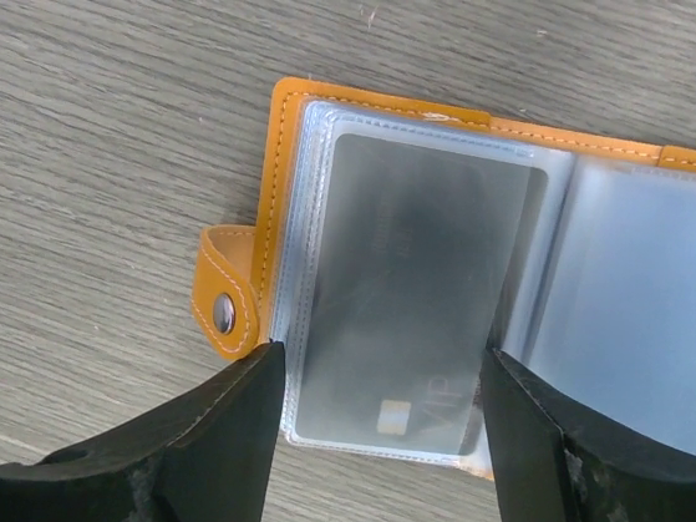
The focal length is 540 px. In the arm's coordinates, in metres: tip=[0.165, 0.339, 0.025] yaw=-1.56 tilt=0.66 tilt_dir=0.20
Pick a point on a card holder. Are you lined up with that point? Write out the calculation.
Card holder: pixel (681, 274)
Spot straight below the gripper: (382, 352)
Error right in the image ≈ 0.080 m
Error up in the image ≈ 0.025 m
Image right, in the arm's axes = (cos(yaw), sin(yaw)) = (cos(-1.56), sin(-1.56)) = (0.011, -1.000)
Image up, in the arm's axes = (-sin(yaw), cos(yaw)) = (1.000, 0.011)
Move = error right × image right + error up × image up = 0.080 × (0.011, -1.000) + 0.025 × (1.000, 0.011) = (0.026, -0.080) m
Goal = tip + move = (0.165, 0.339) + (0.026, -0.080) = (0.191, 0.259) m
Distance to move = √(0.026² + (-0.080)²) = 0.084 m
Lined up (within 0.02 m)? 0.084 ≥ 0.02, so no
